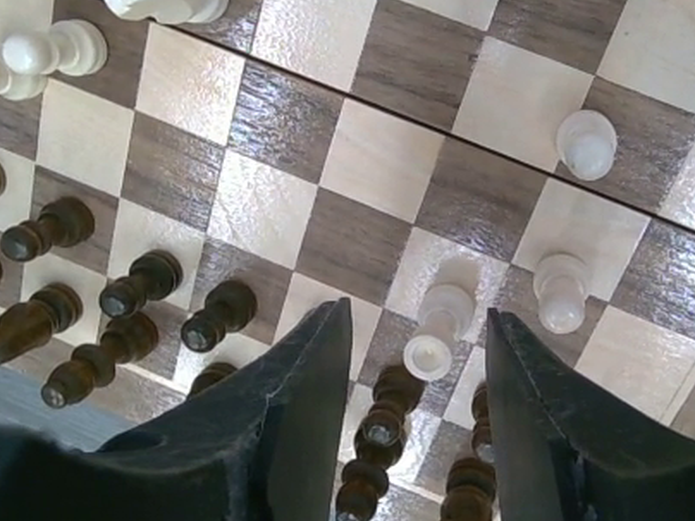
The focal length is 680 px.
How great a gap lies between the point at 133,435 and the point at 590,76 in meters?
0.141

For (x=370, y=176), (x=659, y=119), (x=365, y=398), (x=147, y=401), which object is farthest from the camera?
(x=147, y=401)

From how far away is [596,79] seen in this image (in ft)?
0.549

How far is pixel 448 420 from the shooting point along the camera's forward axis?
21.8cm

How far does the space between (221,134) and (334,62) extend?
0.138ft

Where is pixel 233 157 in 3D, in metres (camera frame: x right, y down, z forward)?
(-0.034, -0.031, 0.206)

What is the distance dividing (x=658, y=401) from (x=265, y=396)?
145mm

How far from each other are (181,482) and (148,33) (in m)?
0.175

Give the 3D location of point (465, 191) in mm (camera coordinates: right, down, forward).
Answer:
(33, -20, 188)

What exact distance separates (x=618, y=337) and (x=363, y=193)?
0.086m

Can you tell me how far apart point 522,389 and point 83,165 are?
0.175 metres

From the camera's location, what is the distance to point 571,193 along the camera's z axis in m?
0.179

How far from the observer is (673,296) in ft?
0.593

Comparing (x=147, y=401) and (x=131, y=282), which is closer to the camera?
(x=131, y=282)

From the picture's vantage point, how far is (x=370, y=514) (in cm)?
19.4

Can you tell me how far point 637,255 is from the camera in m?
0.180

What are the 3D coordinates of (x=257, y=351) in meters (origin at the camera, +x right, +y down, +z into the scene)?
(-0.029, 0.030, 0.230)

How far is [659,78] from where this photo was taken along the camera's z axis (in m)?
0.163

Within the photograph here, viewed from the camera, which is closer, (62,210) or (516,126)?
(516,126)

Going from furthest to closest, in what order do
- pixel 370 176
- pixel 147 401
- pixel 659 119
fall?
1. pixel 147 401
2. pixel 370 176
3. pixel 659 119

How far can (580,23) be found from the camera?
164 millimetres

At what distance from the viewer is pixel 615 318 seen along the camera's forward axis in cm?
18.8

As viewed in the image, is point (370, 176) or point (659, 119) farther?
point (370, 176)
